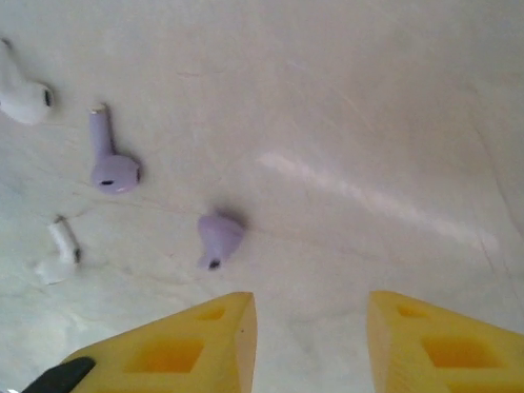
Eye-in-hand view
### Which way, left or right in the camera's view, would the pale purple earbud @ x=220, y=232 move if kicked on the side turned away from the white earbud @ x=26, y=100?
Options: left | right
left

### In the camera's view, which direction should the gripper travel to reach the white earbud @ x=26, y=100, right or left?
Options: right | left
left

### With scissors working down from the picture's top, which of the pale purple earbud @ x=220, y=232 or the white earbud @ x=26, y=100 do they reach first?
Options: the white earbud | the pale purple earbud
the white earbud

